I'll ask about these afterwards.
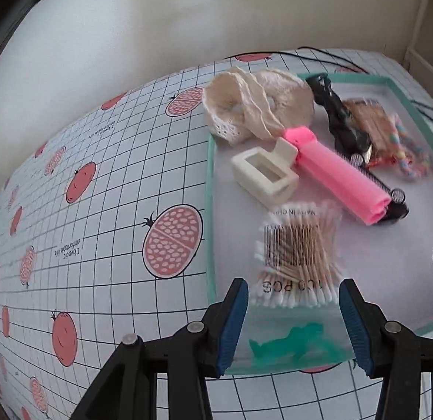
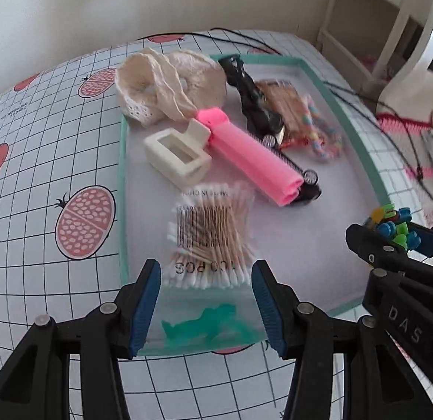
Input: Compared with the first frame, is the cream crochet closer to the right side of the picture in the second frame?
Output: no
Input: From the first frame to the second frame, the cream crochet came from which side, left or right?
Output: right
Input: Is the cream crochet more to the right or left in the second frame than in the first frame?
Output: left
